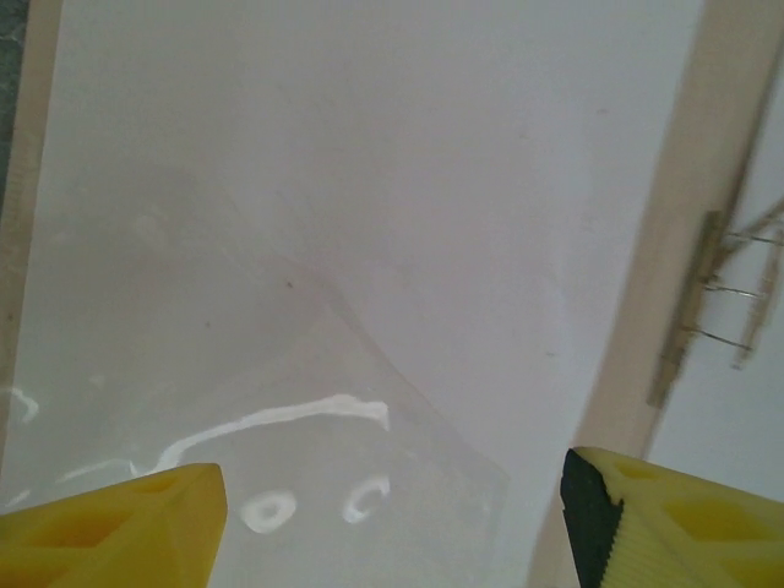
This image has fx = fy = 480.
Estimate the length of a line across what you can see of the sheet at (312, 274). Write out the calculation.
Physical size ~ 21.3 cm
Endpoints: (33, 234), (609, 317)
Apparent size = sqrt((609 - 33)**2 + (317 - 234)**2) = 582 px
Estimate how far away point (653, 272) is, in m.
0.222
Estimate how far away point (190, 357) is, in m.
0.143
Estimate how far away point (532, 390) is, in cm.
20.6
